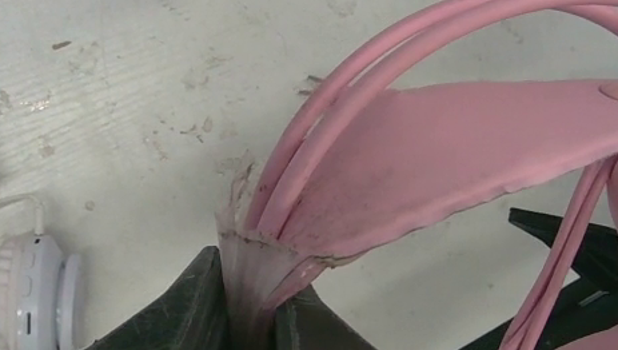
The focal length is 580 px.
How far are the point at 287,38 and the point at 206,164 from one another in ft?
0.371

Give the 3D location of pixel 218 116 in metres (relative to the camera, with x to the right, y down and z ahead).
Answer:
(-0.067, -0.042, 0.421)

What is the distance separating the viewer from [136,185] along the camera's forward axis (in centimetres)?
40.2

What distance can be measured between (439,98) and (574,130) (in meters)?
0.030

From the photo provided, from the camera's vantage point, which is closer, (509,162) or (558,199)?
(509,162)

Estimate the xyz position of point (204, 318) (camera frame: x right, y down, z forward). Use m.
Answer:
(-0.018, 0.024, 0.095)

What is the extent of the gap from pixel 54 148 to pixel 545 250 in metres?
0.420

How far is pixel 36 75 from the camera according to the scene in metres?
0.377

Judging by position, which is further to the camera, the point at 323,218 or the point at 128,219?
the point at 128,219

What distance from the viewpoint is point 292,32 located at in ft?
1.438

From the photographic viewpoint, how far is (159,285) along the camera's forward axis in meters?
0.411

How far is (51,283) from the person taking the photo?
322mm

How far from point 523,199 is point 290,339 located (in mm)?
467

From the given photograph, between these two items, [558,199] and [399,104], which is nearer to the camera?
[399,104]

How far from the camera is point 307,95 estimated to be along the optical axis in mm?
444

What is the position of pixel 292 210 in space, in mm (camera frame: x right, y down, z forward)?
(-4, 7, 120)

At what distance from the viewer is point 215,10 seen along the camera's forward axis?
16.42 inches

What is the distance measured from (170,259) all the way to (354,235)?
32.3 centimetres

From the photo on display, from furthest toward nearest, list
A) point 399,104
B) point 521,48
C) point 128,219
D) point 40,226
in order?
1. point 521,48
2. point 128,219
3. point 40,226
4. point 399,104

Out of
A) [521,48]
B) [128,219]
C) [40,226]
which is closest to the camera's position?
[40,226]

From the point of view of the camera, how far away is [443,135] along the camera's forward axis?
0.129 m

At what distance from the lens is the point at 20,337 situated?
30.9 centimetres

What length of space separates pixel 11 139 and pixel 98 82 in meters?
0.069
